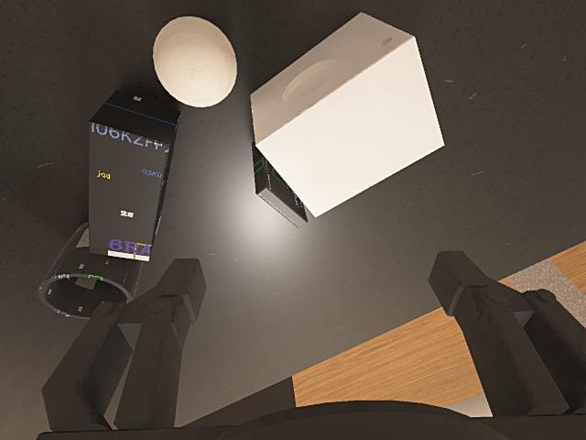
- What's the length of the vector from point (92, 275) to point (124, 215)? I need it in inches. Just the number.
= 2.2
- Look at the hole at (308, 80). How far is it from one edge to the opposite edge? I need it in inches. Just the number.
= 1.3
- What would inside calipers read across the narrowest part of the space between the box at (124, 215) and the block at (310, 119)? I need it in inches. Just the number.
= 1.9
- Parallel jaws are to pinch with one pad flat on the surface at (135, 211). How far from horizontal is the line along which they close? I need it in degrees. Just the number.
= 90
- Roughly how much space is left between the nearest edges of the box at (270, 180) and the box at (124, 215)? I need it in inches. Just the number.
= 2.0
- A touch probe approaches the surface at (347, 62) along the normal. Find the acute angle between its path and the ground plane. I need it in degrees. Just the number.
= 0
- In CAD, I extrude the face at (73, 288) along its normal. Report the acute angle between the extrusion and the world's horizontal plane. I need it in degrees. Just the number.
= 1
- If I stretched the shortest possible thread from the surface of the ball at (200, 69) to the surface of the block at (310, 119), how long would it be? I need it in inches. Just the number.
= 0.6
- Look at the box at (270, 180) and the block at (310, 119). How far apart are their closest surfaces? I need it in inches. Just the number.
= 0.3
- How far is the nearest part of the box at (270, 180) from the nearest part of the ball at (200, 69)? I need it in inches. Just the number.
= 1.6
